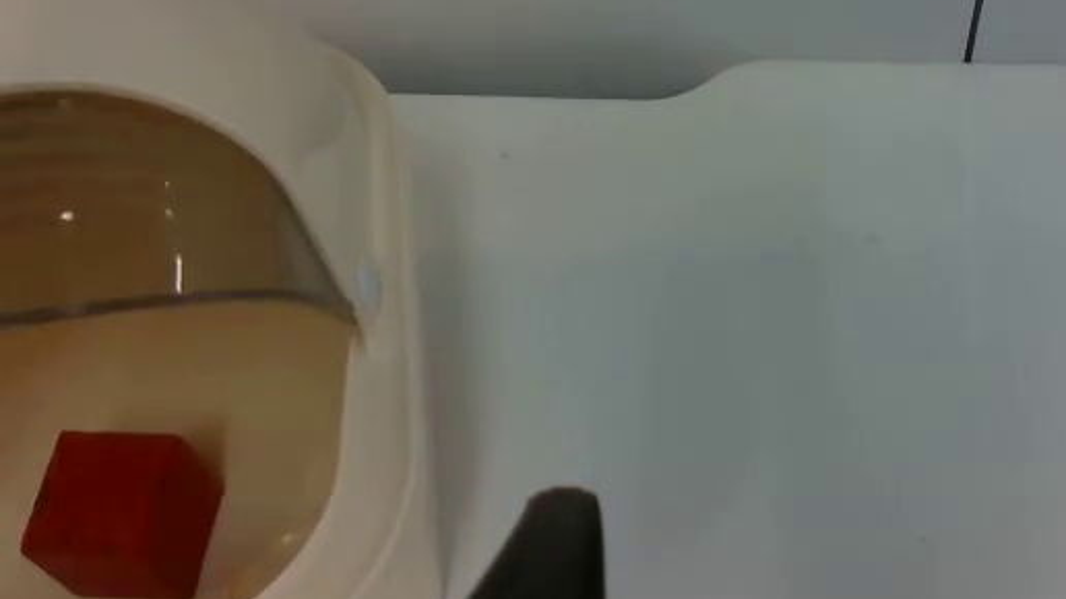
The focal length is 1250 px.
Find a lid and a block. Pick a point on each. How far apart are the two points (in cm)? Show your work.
Lid: at (168, 222), depth ≈ 34.5 cm
Block: at (122, 515), depth ≈ 48.2 cm
Difference in the image plane ≈ 13.1 cm
Depth difference = 48.2 - 34.5 = 13.7 cm
Straight-line distance = √(difference in the image plane² + depth difference²) = √(13.1² + 13.7²) = 19.0 cm
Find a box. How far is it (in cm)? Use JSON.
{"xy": [395, 387], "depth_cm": 40.5}
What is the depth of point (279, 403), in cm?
55.9
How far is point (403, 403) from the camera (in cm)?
40.2
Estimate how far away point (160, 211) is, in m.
0.344
